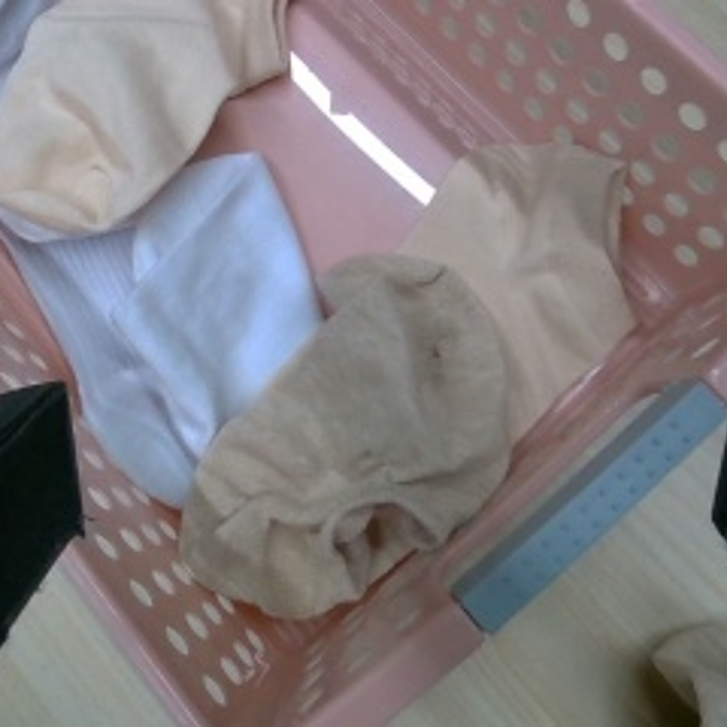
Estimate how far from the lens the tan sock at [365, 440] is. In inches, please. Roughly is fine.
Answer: approx. 8 in
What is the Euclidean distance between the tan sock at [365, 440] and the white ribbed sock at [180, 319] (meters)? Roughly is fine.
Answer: approx. 0.08 m
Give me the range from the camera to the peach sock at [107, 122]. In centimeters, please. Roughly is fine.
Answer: approx. 23 cm
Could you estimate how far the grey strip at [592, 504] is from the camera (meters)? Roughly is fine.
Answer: approx. 0.15 m
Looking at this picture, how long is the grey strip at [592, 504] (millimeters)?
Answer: approx. 78 mm
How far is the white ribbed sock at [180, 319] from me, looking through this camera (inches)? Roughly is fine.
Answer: approx. 9 in
